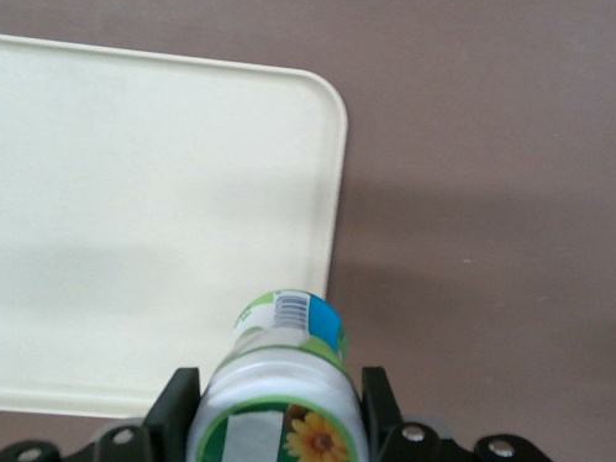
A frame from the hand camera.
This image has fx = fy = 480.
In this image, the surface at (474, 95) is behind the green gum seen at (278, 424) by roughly 18.8 cm.
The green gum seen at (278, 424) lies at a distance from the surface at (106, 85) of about 26.0 cm.
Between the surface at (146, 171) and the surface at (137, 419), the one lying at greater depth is the surface at (146, 171).
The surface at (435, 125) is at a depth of 32.4 cm.
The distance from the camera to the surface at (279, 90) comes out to 31.2 cm.
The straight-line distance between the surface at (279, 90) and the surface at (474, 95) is 13.2 cm.
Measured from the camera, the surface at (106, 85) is 30.7 cm away.
